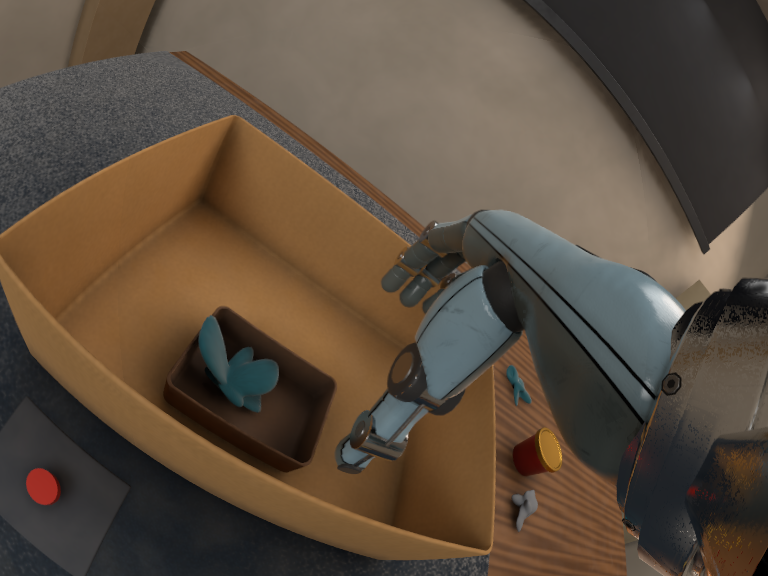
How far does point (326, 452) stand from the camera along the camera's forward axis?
318mm

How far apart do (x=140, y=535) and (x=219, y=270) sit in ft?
0.962

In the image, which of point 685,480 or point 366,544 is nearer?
point 685,480

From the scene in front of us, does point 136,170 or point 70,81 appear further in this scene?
point 70,81

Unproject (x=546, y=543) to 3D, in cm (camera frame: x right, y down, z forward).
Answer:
(28.5, 44.8, 42.7)

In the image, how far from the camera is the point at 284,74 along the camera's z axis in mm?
1134

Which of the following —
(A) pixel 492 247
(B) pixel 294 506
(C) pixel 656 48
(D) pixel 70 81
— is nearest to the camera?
(A) pixel 492 247

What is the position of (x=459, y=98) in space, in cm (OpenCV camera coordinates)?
(27.6, -69.3, 108.5)

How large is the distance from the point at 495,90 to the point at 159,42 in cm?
155.6

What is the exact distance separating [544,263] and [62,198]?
0.269 m

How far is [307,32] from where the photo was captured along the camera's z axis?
1018mm

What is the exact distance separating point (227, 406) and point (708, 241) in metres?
1.808

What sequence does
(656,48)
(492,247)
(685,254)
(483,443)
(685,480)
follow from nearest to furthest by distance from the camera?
1. (685,480)
2. (492,247)
3. (483,443)
4. (656,48)
5. (685,254)

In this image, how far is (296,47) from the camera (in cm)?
106.0

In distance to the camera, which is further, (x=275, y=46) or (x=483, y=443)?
(x=275, y=46)

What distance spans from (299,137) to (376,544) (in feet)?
2.489

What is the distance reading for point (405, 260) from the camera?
22.8cm

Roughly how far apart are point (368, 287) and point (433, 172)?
97.8 centimetres

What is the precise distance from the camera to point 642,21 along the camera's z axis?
25.78 inches

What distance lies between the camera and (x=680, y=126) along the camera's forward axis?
822 millimetres

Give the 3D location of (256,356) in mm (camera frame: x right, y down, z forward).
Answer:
(-132, 71, 329)

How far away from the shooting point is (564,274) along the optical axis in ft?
0.245

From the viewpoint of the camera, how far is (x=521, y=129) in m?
1.099
